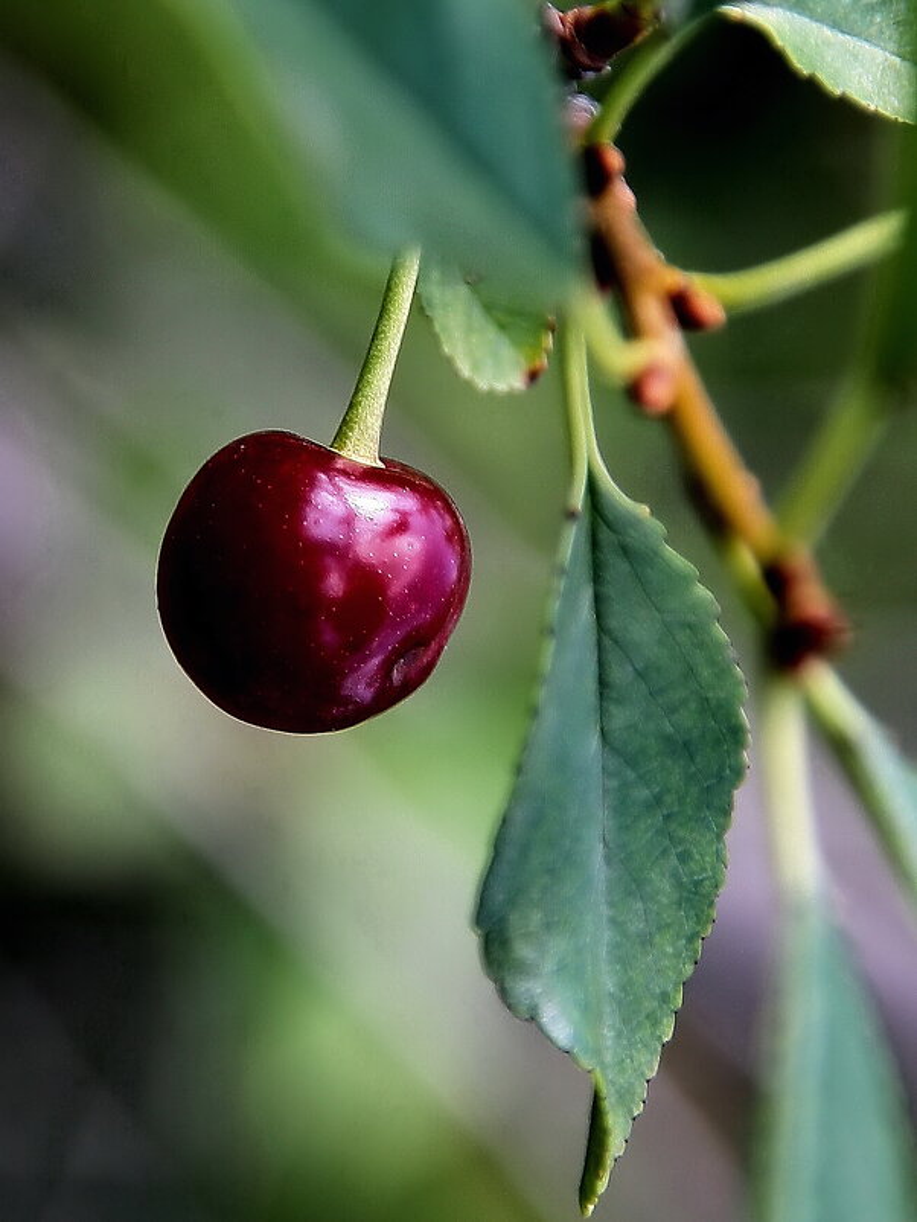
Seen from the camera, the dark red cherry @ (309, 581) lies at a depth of 13.1 centimetres.
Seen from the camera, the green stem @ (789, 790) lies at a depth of 17.6 centimetres.
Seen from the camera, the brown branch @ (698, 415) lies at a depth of 15.6 centimetres.
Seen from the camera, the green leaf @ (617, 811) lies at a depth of 13.3 centimetres.
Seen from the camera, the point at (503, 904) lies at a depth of 13.2 centimetres.
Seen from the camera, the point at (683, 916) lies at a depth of 13.2 centimetres.
